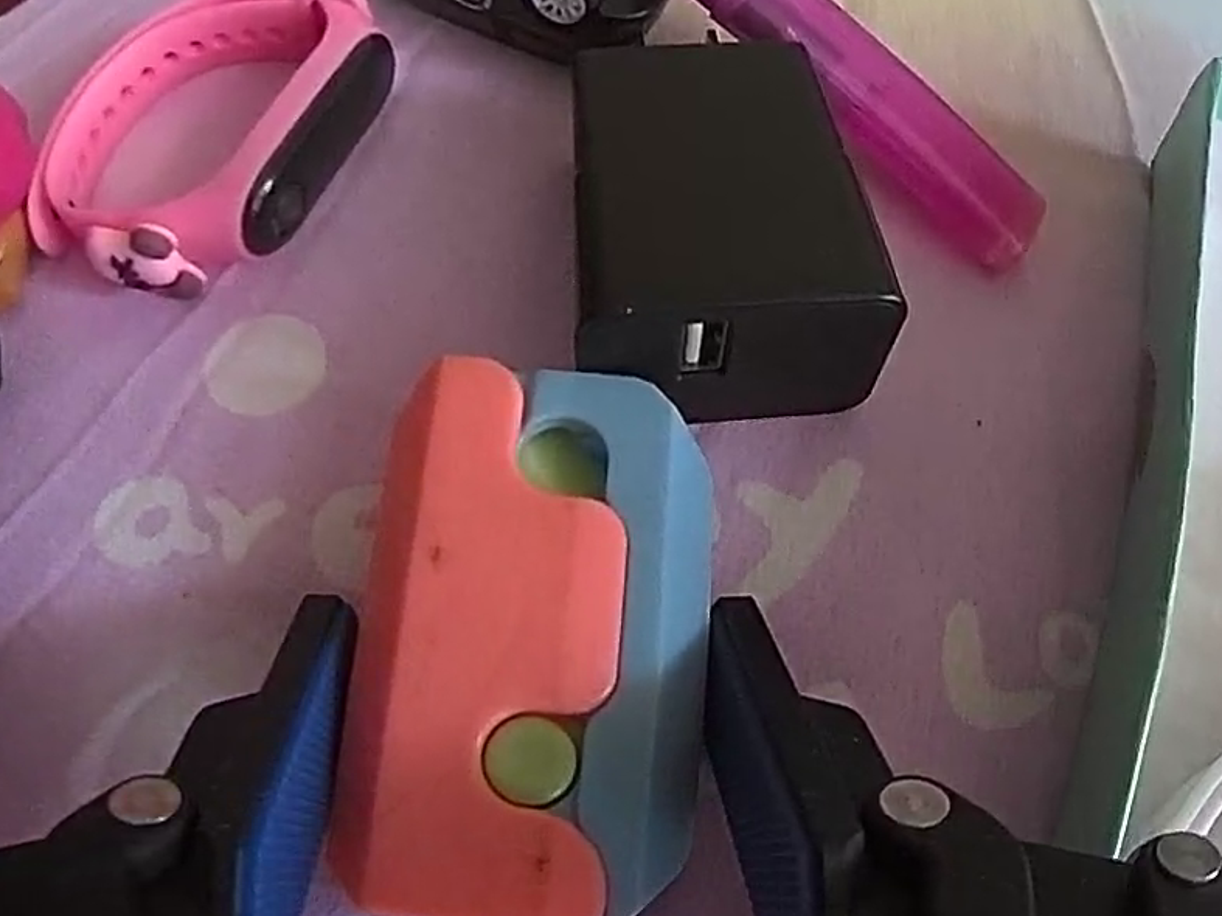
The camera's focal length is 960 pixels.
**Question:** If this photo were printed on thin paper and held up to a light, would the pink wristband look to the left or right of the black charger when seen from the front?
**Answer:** left

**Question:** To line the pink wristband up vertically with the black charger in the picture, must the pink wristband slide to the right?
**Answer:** yes

